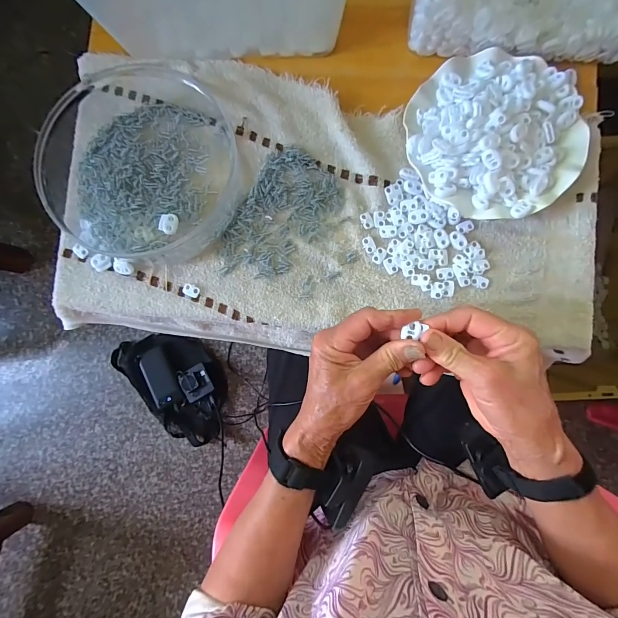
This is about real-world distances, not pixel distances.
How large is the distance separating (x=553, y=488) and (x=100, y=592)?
1.068 metres

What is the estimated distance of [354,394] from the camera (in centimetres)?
27.9

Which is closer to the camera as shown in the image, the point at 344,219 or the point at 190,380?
the point at 344,219

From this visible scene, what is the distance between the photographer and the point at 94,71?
15.54 inches

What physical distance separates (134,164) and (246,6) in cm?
22.4

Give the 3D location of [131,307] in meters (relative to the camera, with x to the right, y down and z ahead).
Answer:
(-0.204, -0.002, 0.391)

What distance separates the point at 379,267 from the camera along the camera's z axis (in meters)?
0.379

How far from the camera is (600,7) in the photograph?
14.20 inches

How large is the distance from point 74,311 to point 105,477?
2.169 ft

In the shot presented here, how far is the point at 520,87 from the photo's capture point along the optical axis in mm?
351

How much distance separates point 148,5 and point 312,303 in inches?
14.44

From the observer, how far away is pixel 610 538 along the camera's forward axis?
10.98 inches

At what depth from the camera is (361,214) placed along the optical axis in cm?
38.2

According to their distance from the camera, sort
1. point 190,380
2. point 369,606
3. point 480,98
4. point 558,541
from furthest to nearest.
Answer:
point 190,380 > point 480,98 > point 558,541 > point 369,606

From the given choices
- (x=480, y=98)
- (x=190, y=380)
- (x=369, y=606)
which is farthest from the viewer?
(x=190, y=380)

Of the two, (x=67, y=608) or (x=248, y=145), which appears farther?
(x=67, y=608)

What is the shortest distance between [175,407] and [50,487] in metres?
0.378

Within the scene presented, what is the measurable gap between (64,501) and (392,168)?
1058 millimetres

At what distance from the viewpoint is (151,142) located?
0.384m

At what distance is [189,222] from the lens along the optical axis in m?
0.375

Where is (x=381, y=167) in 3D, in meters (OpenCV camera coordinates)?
(0.081, -0.158, 0.379)

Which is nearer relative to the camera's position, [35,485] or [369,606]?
[369,606]

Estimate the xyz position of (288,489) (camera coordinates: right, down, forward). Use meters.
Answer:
(-0.019, 0.162, 0.304)
